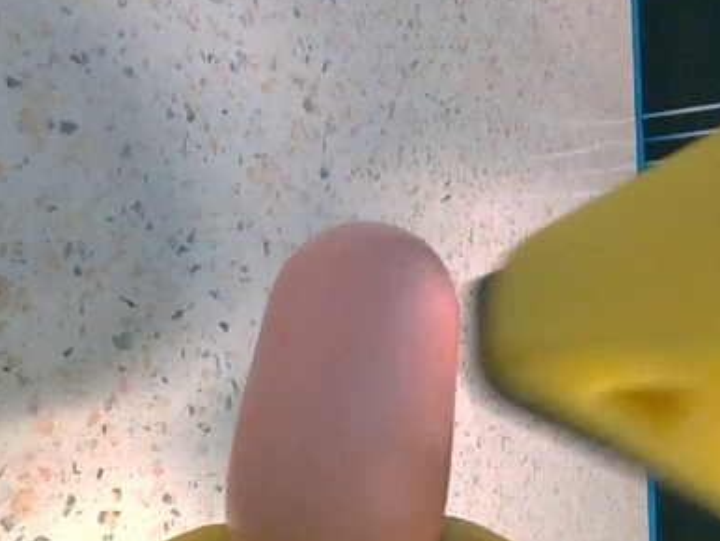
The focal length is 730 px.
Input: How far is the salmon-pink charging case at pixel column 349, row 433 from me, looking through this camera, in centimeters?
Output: 6.5
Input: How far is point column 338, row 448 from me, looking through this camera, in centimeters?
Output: 6.5
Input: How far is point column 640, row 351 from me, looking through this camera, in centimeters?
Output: 5.5
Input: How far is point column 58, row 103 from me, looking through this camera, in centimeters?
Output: 12.3
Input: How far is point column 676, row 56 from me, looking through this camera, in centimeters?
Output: 57.1
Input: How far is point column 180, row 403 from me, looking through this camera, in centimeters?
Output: 14.3
